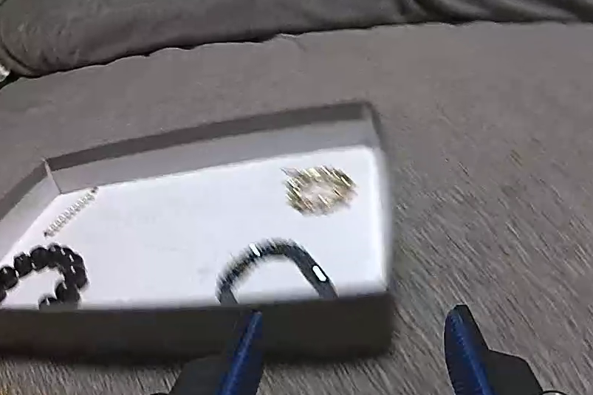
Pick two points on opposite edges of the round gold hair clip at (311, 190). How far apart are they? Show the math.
Actual size ≈ 4.4 cm
Edges: (287, 193), (355, 187)
Apparent size = sqrt((355 - 287)^2 + (193 - 187)^2) = 68 px
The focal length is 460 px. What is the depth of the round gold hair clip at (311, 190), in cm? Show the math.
Depth = focal length * actual size / apparent size = 460 * 4.4 / 68 = 29.8 cm
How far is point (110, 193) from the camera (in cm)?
33.4
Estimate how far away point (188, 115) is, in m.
0.46
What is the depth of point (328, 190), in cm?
28.4
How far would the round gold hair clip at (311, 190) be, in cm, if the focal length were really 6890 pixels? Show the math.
Depth = focal length * actual size / apparent size = 6890 * 4.4 / 68 = 445.8 cm
